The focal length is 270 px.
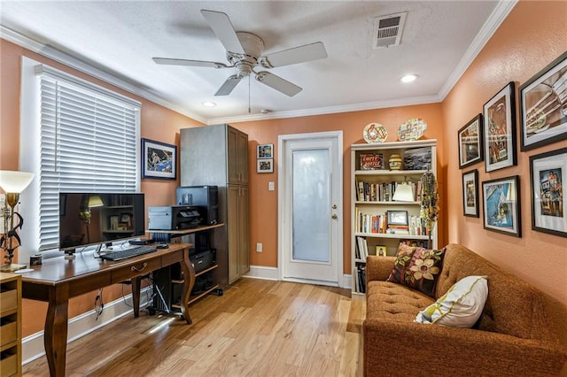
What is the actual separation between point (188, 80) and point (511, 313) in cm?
308

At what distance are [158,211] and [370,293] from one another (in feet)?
7.31

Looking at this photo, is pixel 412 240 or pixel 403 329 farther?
pixel 412 240

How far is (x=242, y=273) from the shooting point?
3.78 m

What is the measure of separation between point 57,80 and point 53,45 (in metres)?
0.27

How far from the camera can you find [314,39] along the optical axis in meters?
2.09

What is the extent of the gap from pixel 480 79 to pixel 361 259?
218 centimetres

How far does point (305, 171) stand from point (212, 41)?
220 centimetres

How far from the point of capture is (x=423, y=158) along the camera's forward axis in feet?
10.4

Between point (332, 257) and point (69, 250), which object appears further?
point (332, 257)

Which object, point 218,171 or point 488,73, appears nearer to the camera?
point 488,73

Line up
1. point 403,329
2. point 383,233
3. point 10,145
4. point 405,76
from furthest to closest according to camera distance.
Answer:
point 383,233
point 405,76
point 10,145
point 403,329

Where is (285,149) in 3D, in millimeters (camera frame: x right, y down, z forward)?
(33, -581, 3986)

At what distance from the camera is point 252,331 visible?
97.1 inches

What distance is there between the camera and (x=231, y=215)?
355 centimetres

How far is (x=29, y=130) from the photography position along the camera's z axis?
2.07 m

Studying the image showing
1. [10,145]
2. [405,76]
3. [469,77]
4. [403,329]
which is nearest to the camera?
[403,329]

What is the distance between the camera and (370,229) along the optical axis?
11.0ft

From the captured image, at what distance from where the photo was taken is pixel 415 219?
3.22m

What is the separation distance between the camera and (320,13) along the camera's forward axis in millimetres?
1782

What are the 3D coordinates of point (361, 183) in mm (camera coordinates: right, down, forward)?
(989, -61, 3414)

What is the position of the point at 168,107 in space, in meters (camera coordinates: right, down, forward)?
(-1.48, -1.05, 3.50)

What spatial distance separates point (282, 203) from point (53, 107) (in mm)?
2678
